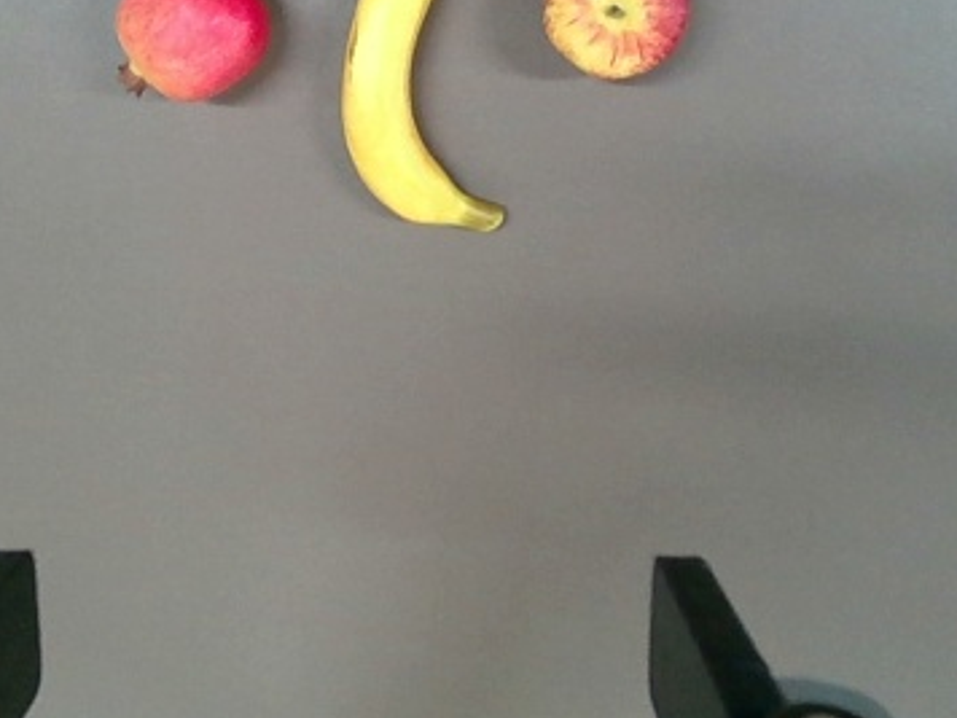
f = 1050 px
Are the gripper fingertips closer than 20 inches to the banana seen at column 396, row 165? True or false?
true
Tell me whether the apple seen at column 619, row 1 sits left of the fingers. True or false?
false
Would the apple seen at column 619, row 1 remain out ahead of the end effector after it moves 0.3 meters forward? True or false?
true
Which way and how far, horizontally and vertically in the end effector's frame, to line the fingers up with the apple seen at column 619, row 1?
right 4.5 inches; up 5.4 inches
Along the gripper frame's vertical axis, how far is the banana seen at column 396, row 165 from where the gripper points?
up 2.1 inches
